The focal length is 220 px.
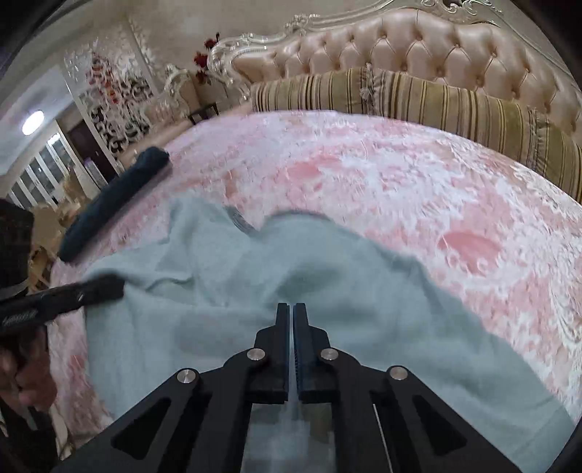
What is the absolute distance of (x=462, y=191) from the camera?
0.20 metres

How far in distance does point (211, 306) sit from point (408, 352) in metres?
0.14

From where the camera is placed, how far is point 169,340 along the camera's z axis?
0.14 m

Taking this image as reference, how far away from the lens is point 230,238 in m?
0.21

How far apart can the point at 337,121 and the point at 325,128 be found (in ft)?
0.13

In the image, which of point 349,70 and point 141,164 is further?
point 349,70

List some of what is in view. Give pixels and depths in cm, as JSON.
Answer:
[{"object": "dark navy folded garment", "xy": [113, 204], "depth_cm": 37.1}, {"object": "pale blue-grey garment", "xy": [218, 283], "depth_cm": 17.9}, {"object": "pink patterned bedspread", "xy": [400, 182], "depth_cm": 23.3}, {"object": "striped bolster", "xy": [418, 98], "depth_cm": 42.5}]

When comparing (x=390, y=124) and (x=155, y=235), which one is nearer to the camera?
(x=155, y=235)

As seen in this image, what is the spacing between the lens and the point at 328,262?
16.5cm

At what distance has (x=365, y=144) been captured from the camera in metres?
0.30

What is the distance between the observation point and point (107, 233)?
0.38m

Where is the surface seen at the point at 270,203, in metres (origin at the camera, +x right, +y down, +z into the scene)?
(-0.019, -0.057, 0.263)

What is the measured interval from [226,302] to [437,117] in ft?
2.10

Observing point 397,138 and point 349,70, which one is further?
point 349,70

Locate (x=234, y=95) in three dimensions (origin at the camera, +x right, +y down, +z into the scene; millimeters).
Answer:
(-332, -991, 1141)

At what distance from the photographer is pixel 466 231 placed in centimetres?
16.8

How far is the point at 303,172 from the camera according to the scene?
0.948ft

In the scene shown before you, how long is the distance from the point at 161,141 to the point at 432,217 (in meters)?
1.71
